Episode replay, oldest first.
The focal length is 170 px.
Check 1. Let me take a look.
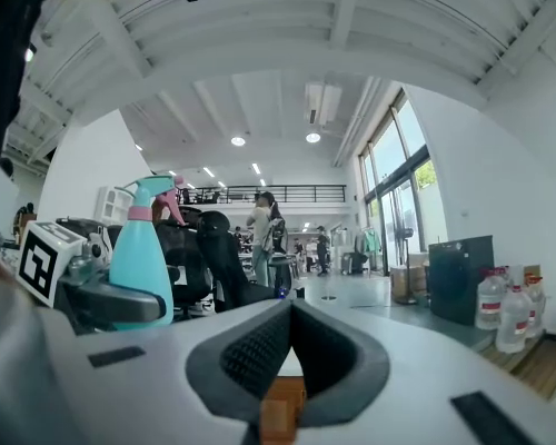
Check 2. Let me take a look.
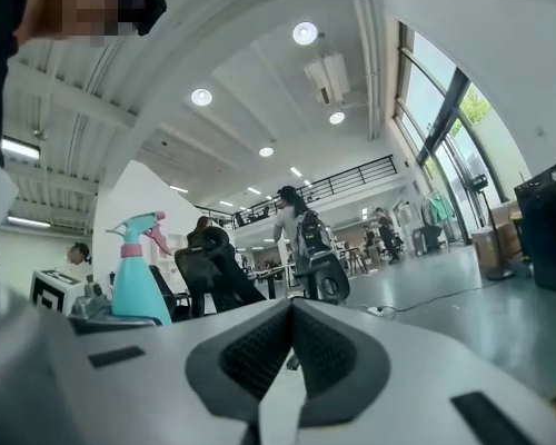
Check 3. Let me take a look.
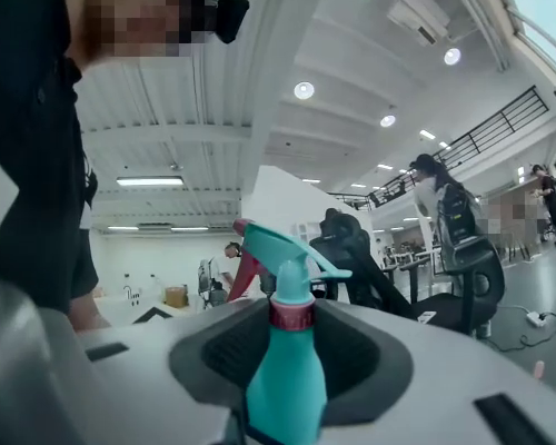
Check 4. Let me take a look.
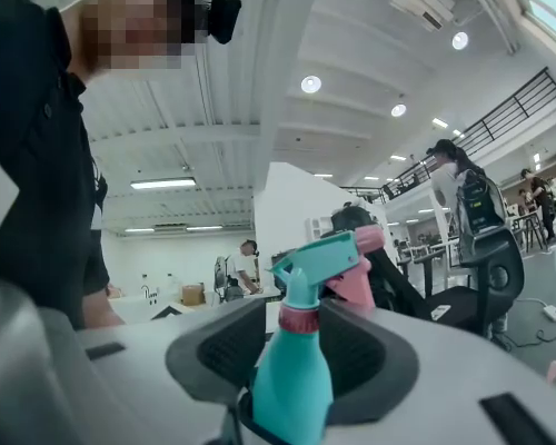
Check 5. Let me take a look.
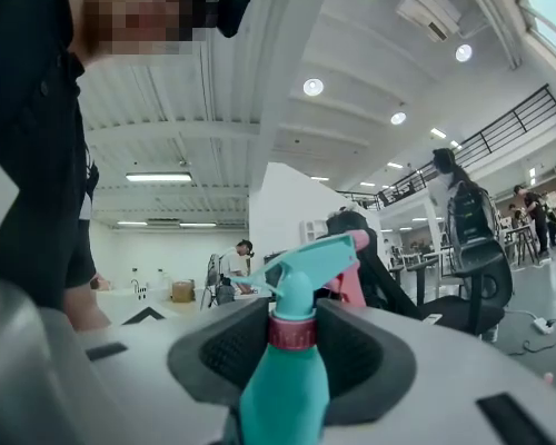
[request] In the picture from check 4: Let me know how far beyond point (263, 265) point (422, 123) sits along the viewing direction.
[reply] 104 cm
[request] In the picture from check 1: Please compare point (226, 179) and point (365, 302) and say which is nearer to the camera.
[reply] Point (365, 302)
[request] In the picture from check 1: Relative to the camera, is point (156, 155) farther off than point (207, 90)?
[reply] Yes
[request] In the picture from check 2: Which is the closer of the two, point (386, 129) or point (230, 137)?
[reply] Point (386, 129)
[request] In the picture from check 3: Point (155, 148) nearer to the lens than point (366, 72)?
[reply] Yes
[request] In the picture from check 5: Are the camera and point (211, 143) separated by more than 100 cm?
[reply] Yes
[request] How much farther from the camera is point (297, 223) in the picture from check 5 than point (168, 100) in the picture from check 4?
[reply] 257 cm
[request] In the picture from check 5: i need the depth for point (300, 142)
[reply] 628 cm
